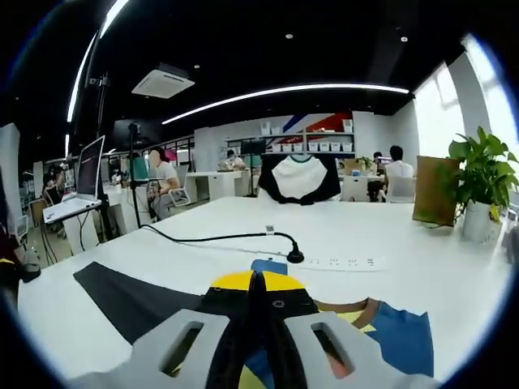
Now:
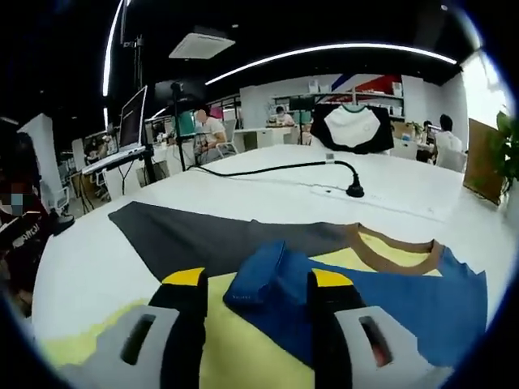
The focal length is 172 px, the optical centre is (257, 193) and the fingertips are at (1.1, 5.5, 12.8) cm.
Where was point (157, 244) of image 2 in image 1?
[123, 311]
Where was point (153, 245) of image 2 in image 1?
[120, 312]
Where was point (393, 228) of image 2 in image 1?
[330, 290]
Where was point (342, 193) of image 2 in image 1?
[283, 259]
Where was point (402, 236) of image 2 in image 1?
[337, 297]
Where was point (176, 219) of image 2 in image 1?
[137, 288]
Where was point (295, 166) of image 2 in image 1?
[239, 236]
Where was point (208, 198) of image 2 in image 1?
[163, 267]
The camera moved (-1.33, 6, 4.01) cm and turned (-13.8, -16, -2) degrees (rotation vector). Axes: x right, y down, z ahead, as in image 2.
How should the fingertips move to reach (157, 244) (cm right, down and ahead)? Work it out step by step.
Same point in image 1: (123, 311)
Lens distortion: too large to triangulate
Depth ≈ 20.0 cm
Right of the camera ≈ -13.8 cm
Down from the camera ≈ 7.0 cm
Offset = (right, down, depth) − fingertips = (-13.8, 7.0, 20.0) − (1.1, 5.5, 12.8) = (-14.9, 1.5, 7.2) cm
Would closing now pinch that exact spot? no
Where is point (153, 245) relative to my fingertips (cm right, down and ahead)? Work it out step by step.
Same point in image 1: (120, 312)
Lens distortion: too large to triangulate
Depth ≈ 19.8 cm
Right of the camera ≈ -14.4 cm
Down from the camera ≈ 7.1 cm
Offset = (right, down, depth) − fingertips = (-14.4, 7.1, 19.8) − (1.1, 5.5, 12.8) = (-15.5, 1.6, 7.0) cm
Would closing now pinch that exact spot? no
